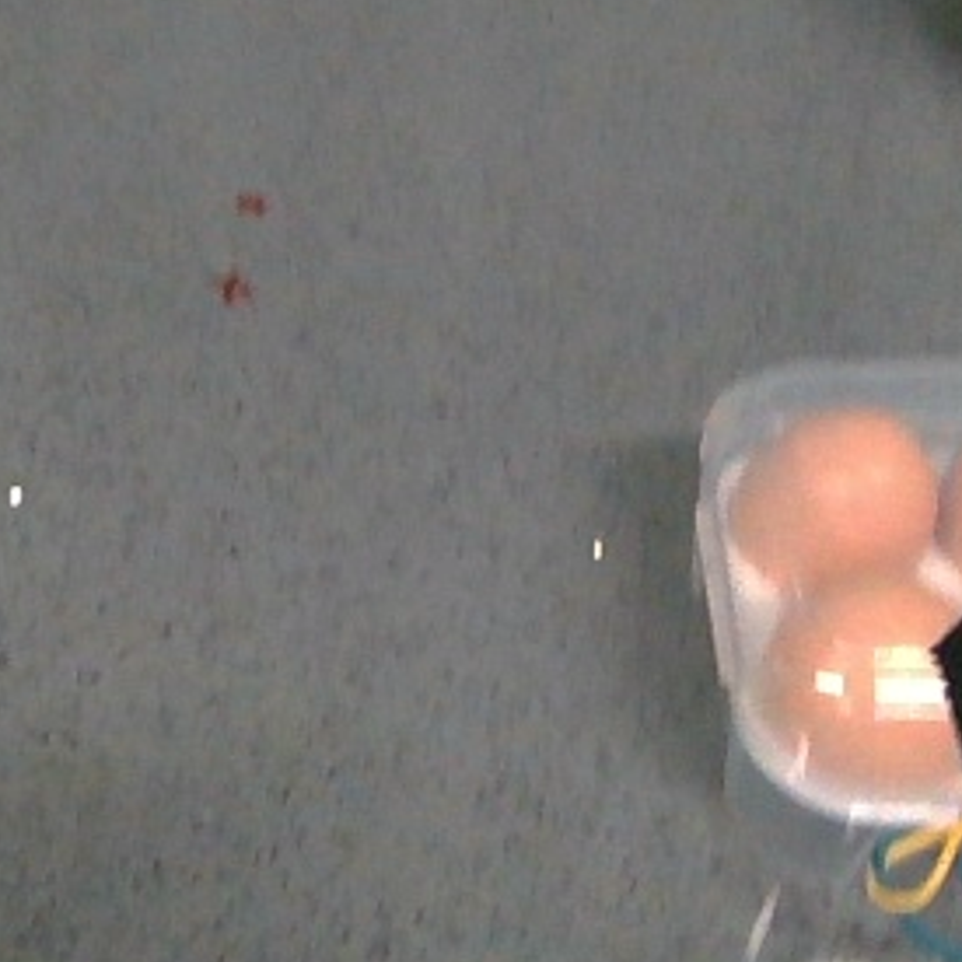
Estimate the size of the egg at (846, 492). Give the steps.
Actual span ~ 4.3 cm
Edges: (730, 514), (936, 476)
Apparent span = sqrt((936 - 730)**2 + (514 - 476)**2) = 209 px
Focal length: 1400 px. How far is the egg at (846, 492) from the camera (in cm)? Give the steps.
Distance from the camera = focal length * actual span / apparent span = 1400 * 4.3 / 209 = 28.8 cm
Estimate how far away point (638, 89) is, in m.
0.524
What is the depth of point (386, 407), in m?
0.395
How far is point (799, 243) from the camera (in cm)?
44.4
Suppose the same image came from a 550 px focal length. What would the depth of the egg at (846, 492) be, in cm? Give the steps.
Distance from the camera = focal length * actual span / apparent span = 550 * 4.3 / 209 = 11.3 cm
